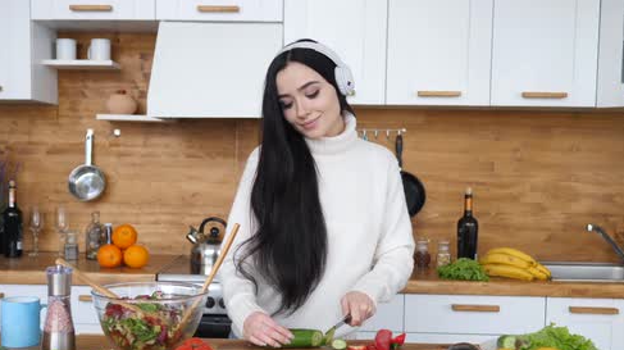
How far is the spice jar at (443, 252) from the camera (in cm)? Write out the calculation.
Edges: (442, 240), (442, 266)
Physical size ~ 11.9 cm
Size in the image = 266 - 240 = 26 px
Focal length ~ 690 px
Depth = focal length * physical size / size in the image = 690 * 11.9 / 26 = 315.8 cm
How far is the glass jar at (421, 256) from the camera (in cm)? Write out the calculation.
Edges: (422, 239), (422, 269)
Physical size ~ 14.0 cm
Size in the image = 269 - 239 = 30 px
Depth = focal length * physical size / size in the image = 690 * 14.0 / 30 = 322.0 cm
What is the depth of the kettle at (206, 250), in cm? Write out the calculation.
Edges: (210, 216), (194, 274)
Physical size ~ 26.3 cm
Size in the image = sqrt((210 - 194)**2 + (274 - 216)**2) = 60 px
Depth = focal length * physical size / size in the image = 690 * 26.3 / 60 = 302.4 cm
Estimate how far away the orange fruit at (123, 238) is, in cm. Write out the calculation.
Edges: (123, 223), (123, 250)
Physical size ~ 12.2 cm
Size in the image = 250 - 223 = 27 px
Depth = focal length * physical size / size in the image = 690 * 12.2 / 27 = 311.8 cm
